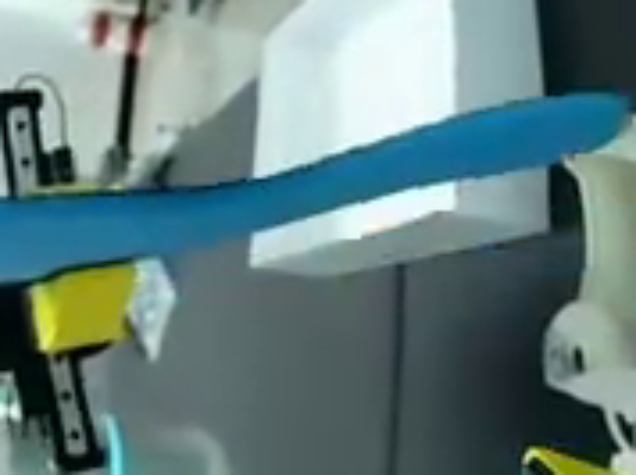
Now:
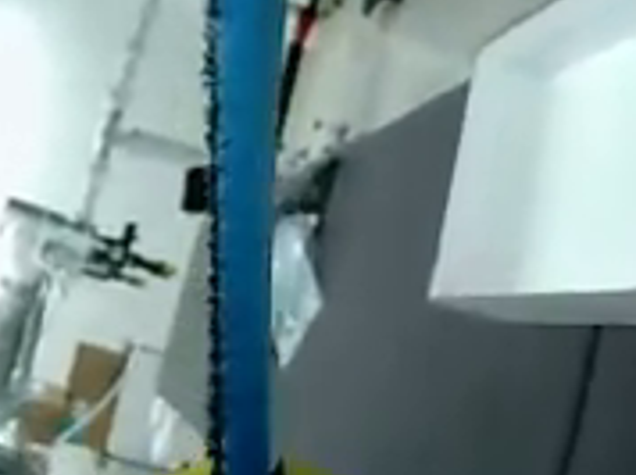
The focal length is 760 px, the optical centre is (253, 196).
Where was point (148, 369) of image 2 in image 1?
hidden
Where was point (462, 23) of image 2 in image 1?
[284, 9]
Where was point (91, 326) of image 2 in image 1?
out of view
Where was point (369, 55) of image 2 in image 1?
[201, 53]
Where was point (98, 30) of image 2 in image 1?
out of view
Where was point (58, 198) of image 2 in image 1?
out of view
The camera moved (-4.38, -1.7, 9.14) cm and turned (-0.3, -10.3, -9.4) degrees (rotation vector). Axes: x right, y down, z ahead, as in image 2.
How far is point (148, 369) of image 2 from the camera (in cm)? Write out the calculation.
Same point in image 1: hidden, so can't triangulate
Depth by eye: about 446.0 cm
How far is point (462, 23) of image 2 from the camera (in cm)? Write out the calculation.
Same point in image 1: (284, 9)
Lens distortion: too large to triangulate
Depth by eye: about 305.7 cm
